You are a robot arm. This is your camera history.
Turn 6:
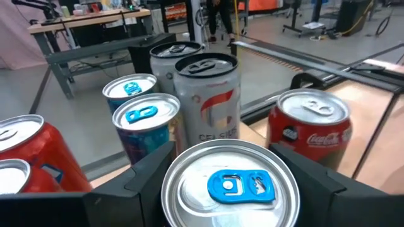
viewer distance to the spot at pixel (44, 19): 2.33 m
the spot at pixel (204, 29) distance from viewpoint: 3.40 m
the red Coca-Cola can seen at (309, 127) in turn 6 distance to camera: 0.15 m
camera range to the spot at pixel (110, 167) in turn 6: 1.49 m
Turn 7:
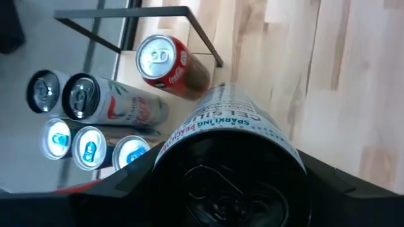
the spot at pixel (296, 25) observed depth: 0.35 m
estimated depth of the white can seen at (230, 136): 0.07 m
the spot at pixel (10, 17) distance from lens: 1.82 m
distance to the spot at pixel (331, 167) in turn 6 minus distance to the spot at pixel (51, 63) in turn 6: -2.11 m
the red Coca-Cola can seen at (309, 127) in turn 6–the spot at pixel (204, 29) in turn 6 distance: 3.56 m
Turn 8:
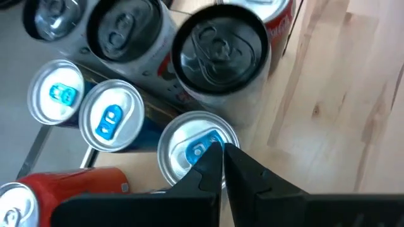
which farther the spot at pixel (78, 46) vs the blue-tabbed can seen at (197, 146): The spot at pixel (78, 46)
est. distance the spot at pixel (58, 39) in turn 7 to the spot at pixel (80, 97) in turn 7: 1.96 m
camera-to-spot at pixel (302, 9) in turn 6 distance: 4.32 m
